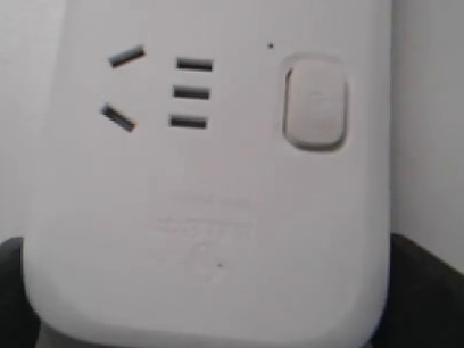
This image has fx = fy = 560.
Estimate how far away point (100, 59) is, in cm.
11.8
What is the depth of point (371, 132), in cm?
11.3
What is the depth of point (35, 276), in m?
0.10
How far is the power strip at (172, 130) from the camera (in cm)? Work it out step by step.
Physical span ≈ 7.0 cm
Edges: (47, 129), (388, 133)
Apparent span = √((388 − 47)² + (133 − 129)²) = 341 px
Distance from the camera = focal length × physical span ÷ apparent span = 560 × 7.0 ÷ 341 = 11.5 cm
